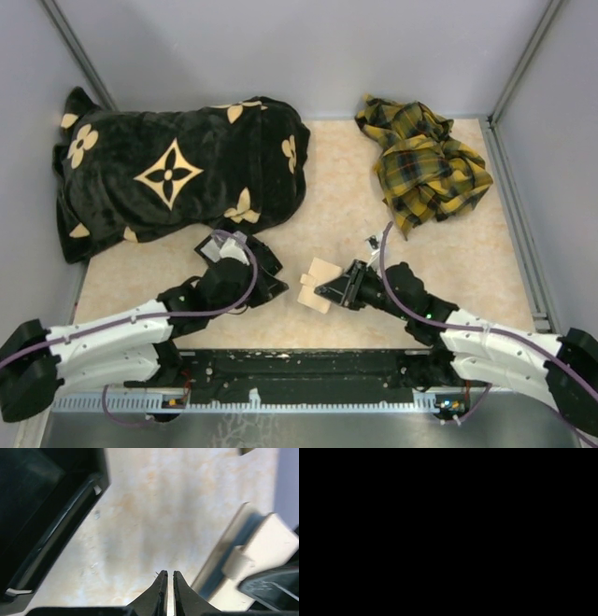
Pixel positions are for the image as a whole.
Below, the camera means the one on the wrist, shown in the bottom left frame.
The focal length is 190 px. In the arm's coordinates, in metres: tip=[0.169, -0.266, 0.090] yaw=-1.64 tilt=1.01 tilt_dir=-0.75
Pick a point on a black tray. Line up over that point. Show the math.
Black tray: pixel (32, 521)
Spot straight below the gripper: (115, 560)
Gap right in the picture ~ -0.076 m
Gap up in the picture ~ 0.043 m
Picture right, in the arm's axes = (cos(yaw), sin(yaw)) = (cos(-1.64), sin(-1.64)) = (-0.069, -0.998)
Picture up, in the arm's axes = (-sin(yaw), cos(yaw)) = (0.998, -0.069)
Move = gap right * picture right + gap up * picture up = -0.076 * (-0.069, -0.998) + 0.043 * (0.998, -0.069) = (0.048, 0.073) m
Target = tip + move = (0.169, -0.266) + (0.048, 0.073) = (0.217, -0.193) m
Length of the move = sqrt(0.048**2 + 0.073**2) = 0.087 m
Lined up to begin with (within 0.02 m)? 0.087 >= 0.02, so no
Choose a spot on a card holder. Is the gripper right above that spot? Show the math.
Card holder: pixel (260, 540)
Spot straight below the gripper: (115, 560)
Gap right in the picture ~ 0.061 m
Gap up in the picture ~ 0.027 m
Picture right, in the arm's axes = (cos(yaw), sin(yaw)) = (cos(-1.64), sin(-1.64)) = (-0.069, -0.998)
Picture up, in the arm's axes = (-sin(yaw), cos(yaw)) = (0.998, -0.069)
Move = gap right * picture right + gap up * picture up = 0.061 * (-0.069, -0.998) + 0.027 * (0.998, -0.069) = (0.023, -0.063) m
Target = tip + move = (0.169, -0.266) + (0.023, -0.063) = (0.192, -0.329) m
Length of the move = sqrt(0.023**2 + (-0.063)**2) = 0.067 m
Lined up (within 0.02 m)? 0.067 >= 0.02, so no
